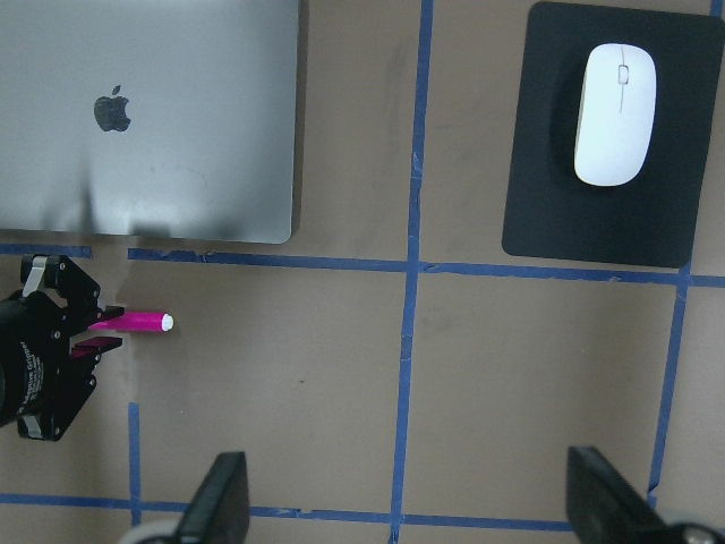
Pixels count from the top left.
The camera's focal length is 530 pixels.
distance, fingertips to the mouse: 0.383 meters
